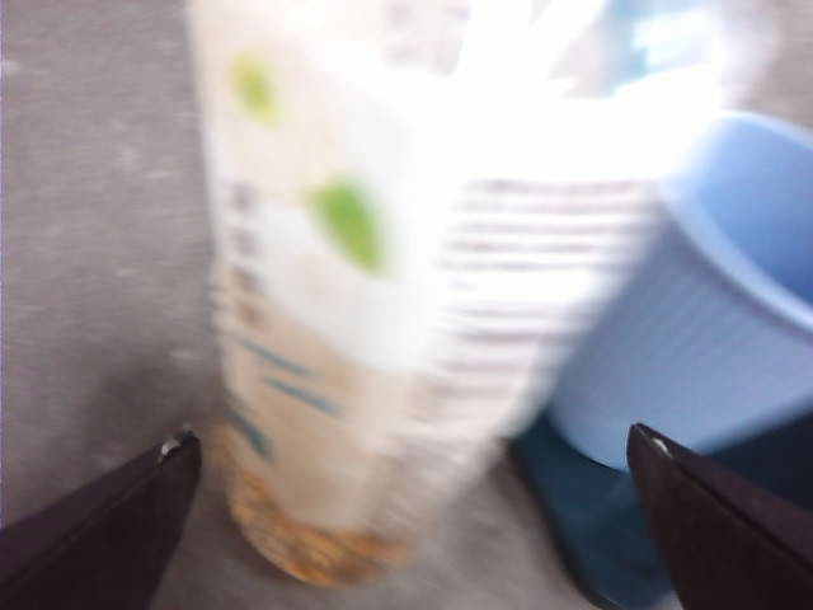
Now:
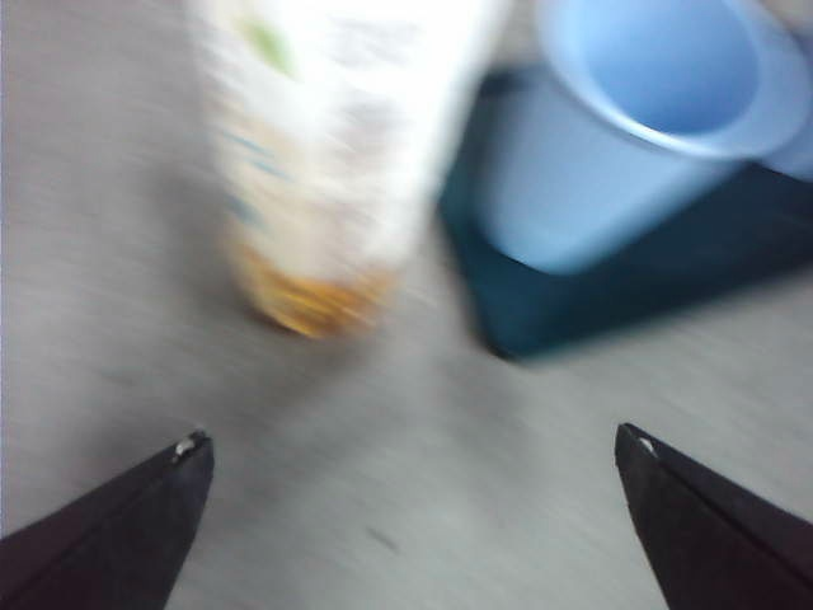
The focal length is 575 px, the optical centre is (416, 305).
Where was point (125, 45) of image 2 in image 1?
[100, 198]
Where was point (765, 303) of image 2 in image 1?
out of view
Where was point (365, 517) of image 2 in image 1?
out of view
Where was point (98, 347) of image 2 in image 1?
out of view
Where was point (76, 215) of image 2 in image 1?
[9, 416]
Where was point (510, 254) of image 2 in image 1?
[579, 450]
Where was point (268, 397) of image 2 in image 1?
out of view
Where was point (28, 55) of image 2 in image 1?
out of view
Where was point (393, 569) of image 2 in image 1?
out of view
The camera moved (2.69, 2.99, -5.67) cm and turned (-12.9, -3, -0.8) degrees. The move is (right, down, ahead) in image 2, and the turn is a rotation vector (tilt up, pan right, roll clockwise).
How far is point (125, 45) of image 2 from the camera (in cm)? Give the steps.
Same point in image 1: (100, 198)
Lens distortion: small
With the camera's turn undone = (100, 198) rotated by (12.9, 3, 0.8) degrees = (120, 56)
Disparity in y = 56 − 45 = 11 px
Pixels from centre = 56 − 305 = -249 px
Depth = (focal length × move down − pixels from centre × move ahead) / disparity = (575 × 2.99 − (-249) × (-5.67)) / 11 = (1719.25 − 1411.83) / 11 = 307.42 / 11 = 27.9 cm
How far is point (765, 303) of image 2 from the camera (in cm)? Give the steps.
Same point in image 1: out of view, so can't triangulate
Depth ≈ 29.2 cm
